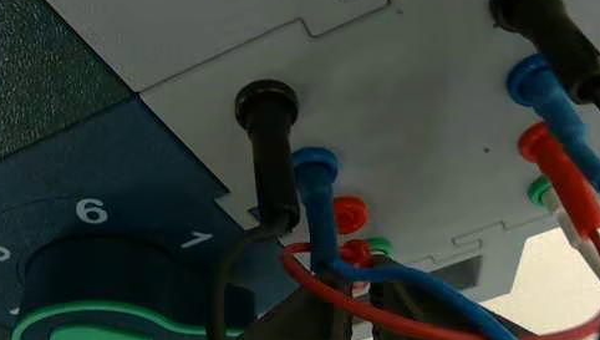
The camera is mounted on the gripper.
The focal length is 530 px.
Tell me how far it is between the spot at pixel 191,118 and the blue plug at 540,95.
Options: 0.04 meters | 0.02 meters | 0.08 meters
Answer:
0.08 meters
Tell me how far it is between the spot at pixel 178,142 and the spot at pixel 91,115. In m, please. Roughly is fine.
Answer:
0.02 meters
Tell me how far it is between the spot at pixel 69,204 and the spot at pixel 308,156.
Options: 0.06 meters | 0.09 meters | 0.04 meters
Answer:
0.06 meters
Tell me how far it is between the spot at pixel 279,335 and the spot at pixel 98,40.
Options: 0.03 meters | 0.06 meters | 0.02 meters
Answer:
0.06 meters
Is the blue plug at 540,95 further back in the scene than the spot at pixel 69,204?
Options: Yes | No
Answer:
No
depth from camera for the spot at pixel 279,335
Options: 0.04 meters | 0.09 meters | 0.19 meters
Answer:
0.09 meters
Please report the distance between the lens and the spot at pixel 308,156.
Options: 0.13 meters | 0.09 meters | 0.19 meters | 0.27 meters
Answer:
0.13 meters
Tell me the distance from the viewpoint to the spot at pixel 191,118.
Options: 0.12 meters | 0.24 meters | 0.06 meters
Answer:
0.12 meters
